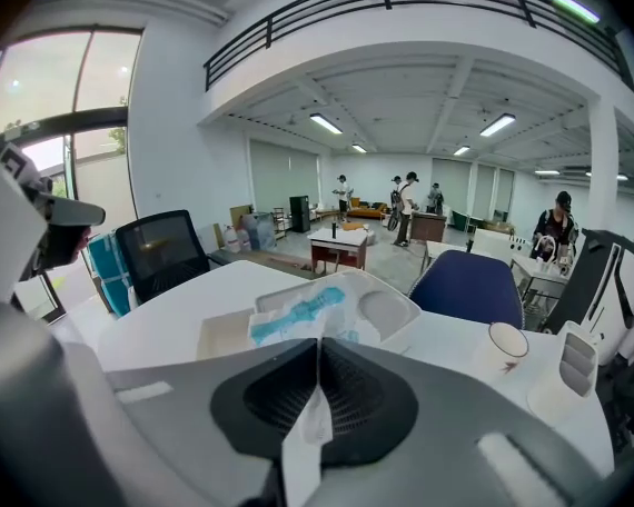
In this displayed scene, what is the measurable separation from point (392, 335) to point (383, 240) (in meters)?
3.950

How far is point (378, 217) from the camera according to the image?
5.738m

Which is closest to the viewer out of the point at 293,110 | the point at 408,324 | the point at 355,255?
the point at 408,324

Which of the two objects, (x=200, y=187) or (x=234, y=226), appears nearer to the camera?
(x=200, y=187)

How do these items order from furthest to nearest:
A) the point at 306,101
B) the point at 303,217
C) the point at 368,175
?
the point at 368,175 → the point at 303,217 → the point at 306,101

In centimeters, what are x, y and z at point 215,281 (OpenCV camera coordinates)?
(-35.3, 9.7, 52.5)

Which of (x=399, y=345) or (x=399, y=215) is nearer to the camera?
(x=399, y=345)

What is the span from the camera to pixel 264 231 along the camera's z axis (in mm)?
3419

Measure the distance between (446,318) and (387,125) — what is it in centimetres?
445.8

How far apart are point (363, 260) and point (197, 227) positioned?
2827 mm

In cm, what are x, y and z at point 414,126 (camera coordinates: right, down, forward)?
(219.8, -292.4, 294.1)

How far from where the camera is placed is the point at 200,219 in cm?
266.2

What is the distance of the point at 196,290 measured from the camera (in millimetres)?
471

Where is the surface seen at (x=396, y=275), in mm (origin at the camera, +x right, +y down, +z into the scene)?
(1223, 332, 2406)

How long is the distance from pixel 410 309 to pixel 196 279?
2.172 ft

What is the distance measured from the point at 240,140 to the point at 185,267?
3365mm

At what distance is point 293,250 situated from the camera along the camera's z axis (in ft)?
11.583

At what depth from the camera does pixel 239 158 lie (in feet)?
10.153

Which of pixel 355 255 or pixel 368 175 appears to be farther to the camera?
pixel 368 175

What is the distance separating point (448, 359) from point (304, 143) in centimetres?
582.1

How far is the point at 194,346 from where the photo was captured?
0.929ft

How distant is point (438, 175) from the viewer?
178.19 inches

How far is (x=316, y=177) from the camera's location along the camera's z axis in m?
5.887
